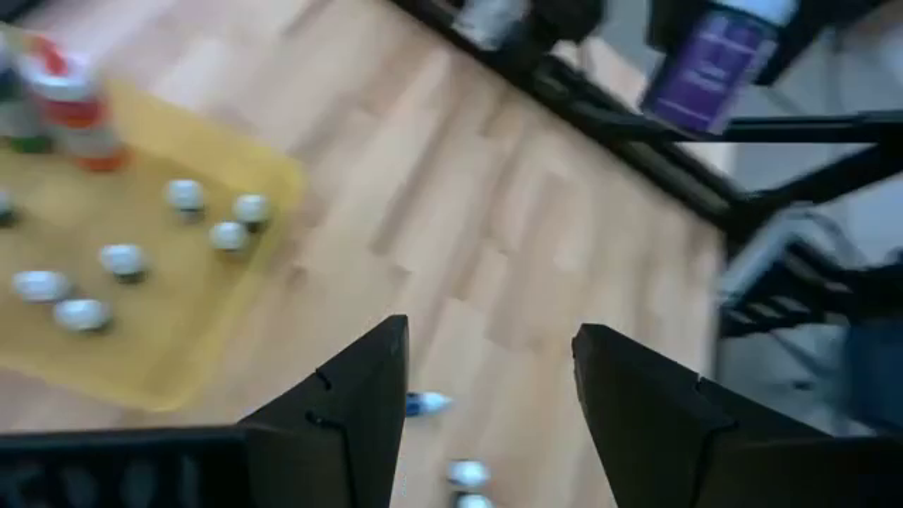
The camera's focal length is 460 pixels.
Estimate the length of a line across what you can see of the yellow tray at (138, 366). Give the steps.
Physical size ≈ 22.4 cm
Edges: (56, 383), (179, 109)
Size in the image = √((179 - 56)² + (383 - 109)²) = 300 px
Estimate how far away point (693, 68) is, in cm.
9.2
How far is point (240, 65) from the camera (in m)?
0.415
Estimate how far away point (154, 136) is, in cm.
36.5
